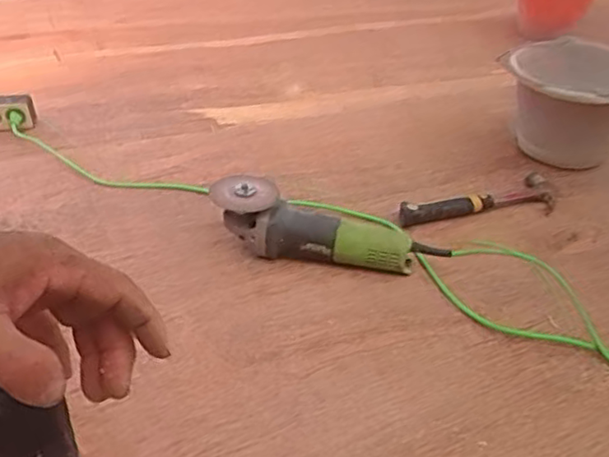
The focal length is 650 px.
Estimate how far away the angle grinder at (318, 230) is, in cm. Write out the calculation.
Opposite edges: (208, 194), (411, 272)
Real size ~ 31.2 cm
Size in pixels = sqrt((411 - 208)**2 + (272 - 194)**2) = 217 px
Distance = focal length * real size / size in pixels = 650 * 31.2 / 217 = 93.5 cm
